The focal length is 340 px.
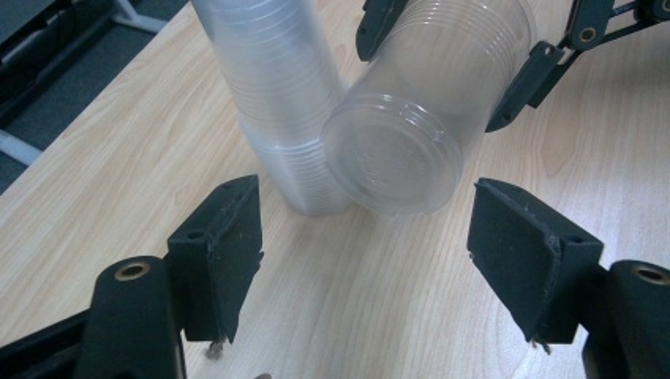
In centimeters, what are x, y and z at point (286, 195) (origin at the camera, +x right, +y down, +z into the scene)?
(-3.6, 0.4, 25.7)

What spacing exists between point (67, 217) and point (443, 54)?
359 millimetres

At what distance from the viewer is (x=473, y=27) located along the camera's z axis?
0.124 meters

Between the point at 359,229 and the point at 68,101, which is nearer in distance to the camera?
the point at 359,229

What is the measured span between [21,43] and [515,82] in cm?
225.3

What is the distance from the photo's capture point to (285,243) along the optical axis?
268 millimetres

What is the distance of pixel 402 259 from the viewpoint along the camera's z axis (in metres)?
0.246

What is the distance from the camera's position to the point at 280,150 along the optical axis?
0.657 feet

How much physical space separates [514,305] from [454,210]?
18.3cm

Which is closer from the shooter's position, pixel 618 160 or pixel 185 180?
pixel 618 160

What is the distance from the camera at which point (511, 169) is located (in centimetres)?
26.6

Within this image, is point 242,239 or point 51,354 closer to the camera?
point 51,354

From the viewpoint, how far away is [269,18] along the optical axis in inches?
5.55

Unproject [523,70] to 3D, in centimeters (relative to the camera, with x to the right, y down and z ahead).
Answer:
(7.2, -4.6, 13.1)

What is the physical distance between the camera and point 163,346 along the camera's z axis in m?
0.050

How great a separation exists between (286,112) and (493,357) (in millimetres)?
189

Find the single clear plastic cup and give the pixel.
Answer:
(411, 119)

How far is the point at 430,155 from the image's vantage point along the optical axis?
0.347 ft
